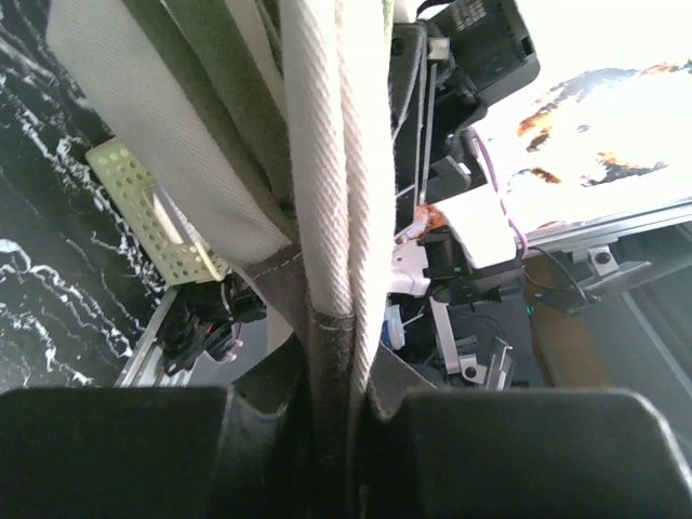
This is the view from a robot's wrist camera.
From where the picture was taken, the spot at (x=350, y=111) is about 0.07 m away.
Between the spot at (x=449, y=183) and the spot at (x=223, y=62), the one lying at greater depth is the spot at (x=449, y=183).
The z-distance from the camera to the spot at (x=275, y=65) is 0.09 m.
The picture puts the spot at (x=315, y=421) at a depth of 0.08 m.
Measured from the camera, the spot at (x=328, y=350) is 0.08 m away.
